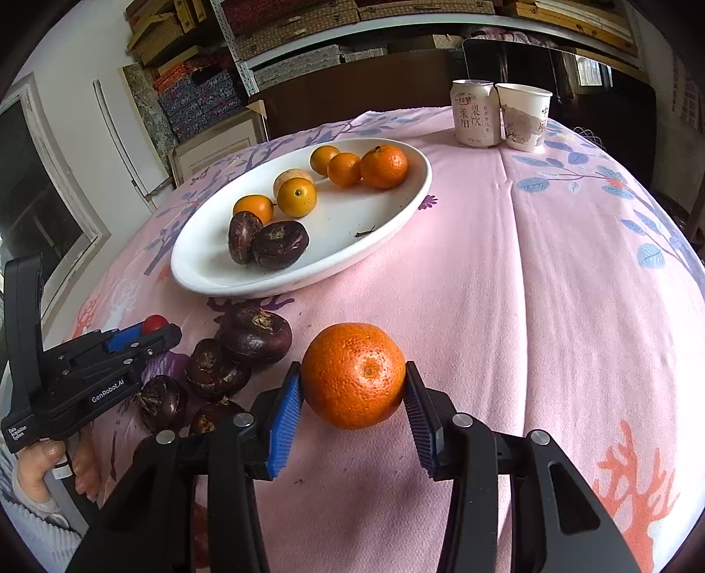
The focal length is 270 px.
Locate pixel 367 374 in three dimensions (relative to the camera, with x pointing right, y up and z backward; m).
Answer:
(0.005, -0.027, -0.096)

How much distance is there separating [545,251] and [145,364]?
0.292 metres

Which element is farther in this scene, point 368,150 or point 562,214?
point 368,150

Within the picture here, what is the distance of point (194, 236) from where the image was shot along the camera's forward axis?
24.6cm

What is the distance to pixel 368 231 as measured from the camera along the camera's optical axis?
0.201 meters

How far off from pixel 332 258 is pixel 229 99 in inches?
55.48

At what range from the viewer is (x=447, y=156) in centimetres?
27.7

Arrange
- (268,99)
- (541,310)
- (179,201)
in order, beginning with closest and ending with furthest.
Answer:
(541,310) → (179,201) → (268,99)

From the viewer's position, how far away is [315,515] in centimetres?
9.4

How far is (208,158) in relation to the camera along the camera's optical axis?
1078 mm

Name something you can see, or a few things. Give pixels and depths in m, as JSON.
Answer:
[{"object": "drink can", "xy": [473, 113], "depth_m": 0.248}, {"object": "mandarin", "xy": [354, 375], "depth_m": 0.095}, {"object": "paper cup", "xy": [525, 117], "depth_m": 0.215}]

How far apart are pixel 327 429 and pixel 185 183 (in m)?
0.711

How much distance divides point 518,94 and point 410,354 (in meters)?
0.309

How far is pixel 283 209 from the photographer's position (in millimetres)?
227

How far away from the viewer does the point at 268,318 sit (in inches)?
6.01

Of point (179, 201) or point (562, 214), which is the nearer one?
point (562, 214)

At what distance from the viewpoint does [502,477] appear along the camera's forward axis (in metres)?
0.083

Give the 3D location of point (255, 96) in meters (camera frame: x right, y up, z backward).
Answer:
(-0.444, 0.914, -0.903)
